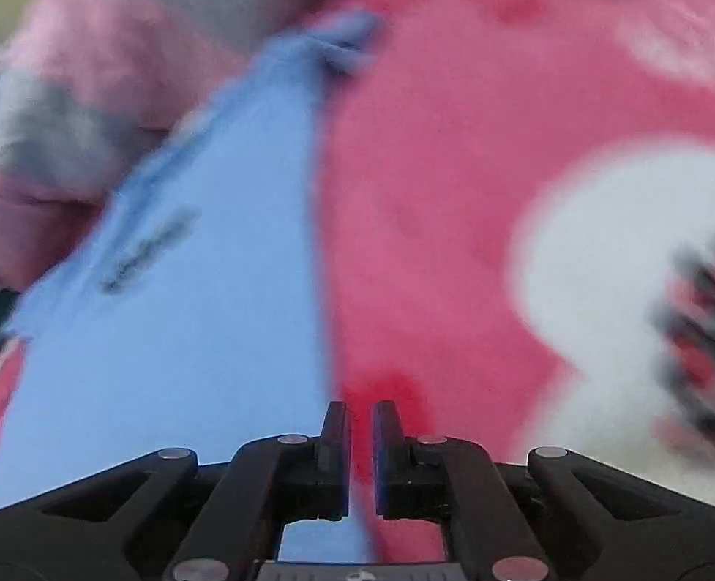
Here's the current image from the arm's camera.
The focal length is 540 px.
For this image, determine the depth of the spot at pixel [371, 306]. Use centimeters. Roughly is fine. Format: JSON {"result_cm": 25}
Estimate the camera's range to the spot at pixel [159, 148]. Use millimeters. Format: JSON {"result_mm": 711}
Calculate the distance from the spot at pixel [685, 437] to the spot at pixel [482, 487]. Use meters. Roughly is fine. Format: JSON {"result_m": 0.10}
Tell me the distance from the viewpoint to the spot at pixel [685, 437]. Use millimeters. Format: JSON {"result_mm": 140}
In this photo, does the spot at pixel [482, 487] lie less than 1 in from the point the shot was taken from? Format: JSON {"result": false}
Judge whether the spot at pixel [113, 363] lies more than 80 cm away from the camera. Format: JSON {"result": false}
